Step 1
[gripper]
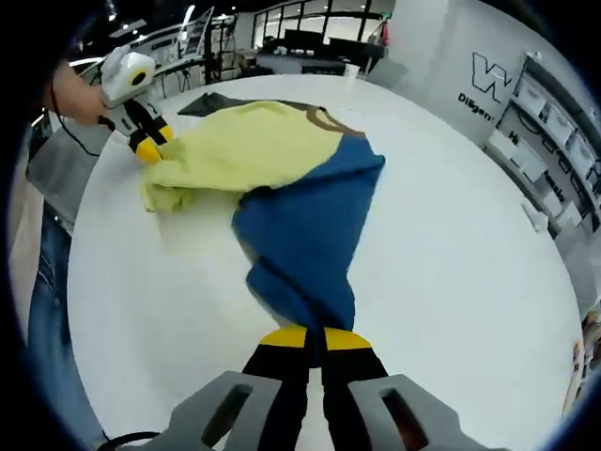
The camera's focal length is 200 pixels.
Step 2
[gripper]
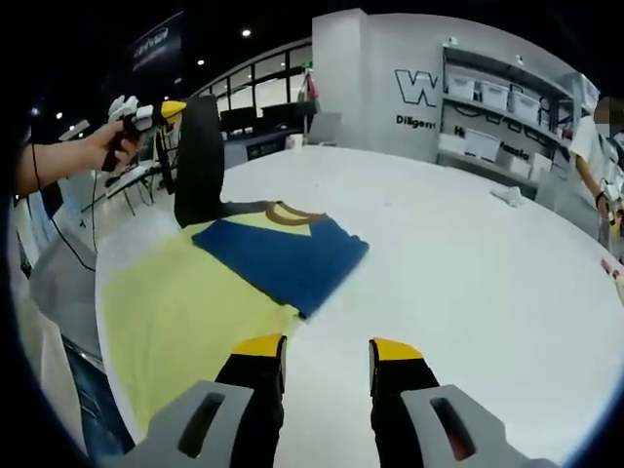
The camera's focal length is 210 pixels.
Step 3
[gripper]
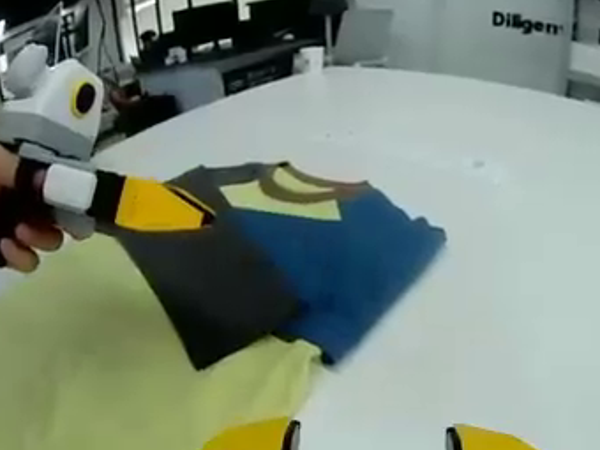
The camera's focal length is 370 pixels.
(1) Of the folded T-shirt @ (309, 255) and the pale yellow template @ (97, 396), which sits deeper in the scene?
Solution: The folded T-shirt
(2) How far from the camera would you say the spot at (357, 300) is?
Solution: About 24.7 cm
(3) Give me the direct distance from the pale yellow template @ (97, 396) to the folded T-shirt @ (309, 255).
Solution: About 19.8 cm
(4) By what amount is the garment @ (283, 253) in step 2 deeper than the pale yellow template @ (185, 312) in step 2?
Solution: About 9.0 cm
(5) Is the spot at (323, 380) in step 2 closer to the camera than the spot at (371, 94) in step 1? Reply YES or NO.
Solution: YES
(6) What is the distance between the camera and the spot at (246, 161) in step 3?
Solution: About 51.0 cm
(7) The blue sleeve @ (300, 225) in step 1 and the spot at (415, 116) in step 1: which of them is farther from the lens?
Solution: The spot at (415, 116) in step 1
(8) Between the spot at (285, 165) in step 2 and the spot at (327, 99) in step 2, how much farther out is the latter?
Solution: About 144.9 cm
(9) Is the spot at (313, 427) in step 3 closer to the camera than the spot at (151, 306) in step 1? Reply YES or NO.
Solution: NO
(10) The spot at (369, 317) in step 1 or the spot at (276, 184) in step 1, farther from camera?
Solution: The spot at (276, 184) in step 1
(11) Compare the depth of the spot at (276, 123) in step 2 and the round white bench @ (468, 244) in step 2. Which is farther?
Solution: The spot at (276, 123) in step 2
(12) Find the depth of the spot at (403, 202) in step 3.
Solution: About 36.1 cm
